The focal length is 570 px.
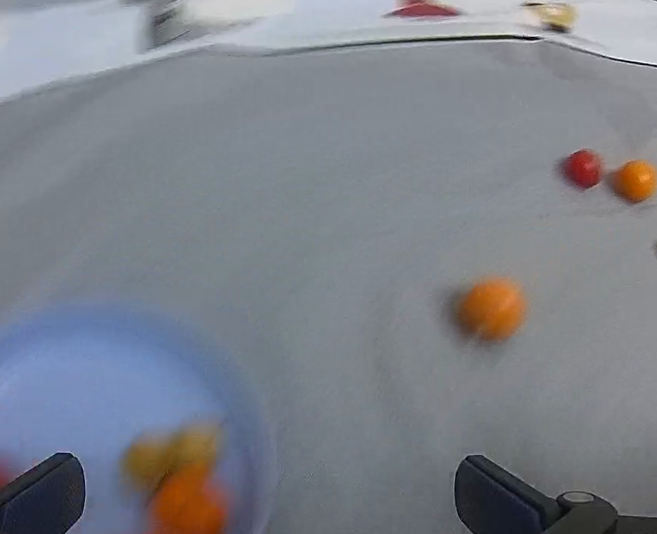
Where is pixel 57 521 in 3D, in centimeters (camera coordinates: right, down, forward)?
(-6.2, 5.8, 11.1)

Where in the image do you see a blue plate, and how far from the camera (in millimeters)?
[76,377], 292 millimeters

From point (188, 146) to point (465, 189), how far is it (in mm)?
208

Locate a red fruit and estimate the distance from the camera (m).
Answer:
[582,168], 0.427 m

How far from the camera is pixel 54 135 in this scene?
0.410 meters

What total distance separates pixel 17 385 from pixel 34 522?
8.60 inches

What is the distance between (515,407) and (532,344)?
4.6cm

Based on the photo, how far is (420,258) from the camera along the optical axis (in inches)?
14.68

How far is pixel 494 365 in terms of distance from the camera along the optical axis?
0.332m

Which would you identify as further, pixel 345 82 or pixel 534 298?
pixel 345 82

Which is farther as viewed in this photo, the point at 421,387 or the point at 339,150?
the point at 339,150

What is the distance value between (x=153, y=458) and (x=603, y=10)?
0.646 metres

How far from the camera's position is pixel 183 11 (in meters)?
0.516

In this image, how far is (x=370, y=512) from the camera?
0.274 meters

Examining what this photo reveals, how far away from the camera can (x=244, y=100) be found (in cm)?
44.4

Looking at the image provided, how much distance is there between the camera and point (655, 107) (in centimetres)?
50.5

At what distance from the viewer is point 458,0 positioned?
54.8cm

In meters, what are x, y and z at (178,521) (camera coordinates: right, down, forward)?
(-0.069, 0.119, 0.241)

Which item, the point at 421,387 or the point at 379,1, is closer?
the point at 421,387
